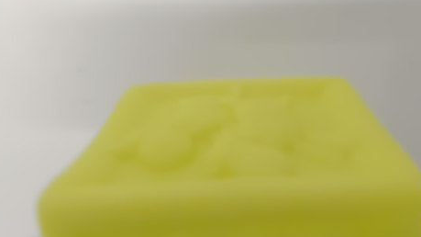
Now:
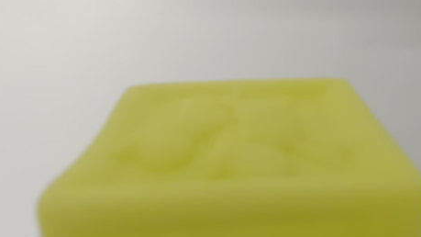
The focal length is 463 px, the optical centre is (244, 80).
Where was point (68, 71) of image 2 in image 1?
out of view
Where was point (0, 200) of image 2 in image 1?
out of view
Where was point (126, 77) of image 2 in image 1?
[24, 187]
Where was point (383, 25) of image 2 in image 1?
out of view
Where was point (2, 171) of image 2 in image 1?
out of view
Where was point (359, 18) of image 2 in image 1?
out of view
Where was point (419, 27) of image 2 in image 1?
out of view
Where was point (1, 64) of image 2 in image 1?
out of view
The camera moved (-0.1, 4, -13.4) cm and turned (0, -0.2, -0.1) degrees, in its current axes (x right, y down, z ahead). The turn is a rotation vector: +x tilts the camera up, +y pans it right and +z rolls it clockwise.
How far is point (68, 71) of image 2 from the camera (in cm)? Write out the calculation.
Match in image 1: out of view, so can't triangulate
Depth ≈ 29.8 cm
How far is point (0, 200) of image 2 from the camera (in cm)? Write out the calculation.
Match in image 1: out of view, so can't triangulate
Depth ≈ 32.3 cm
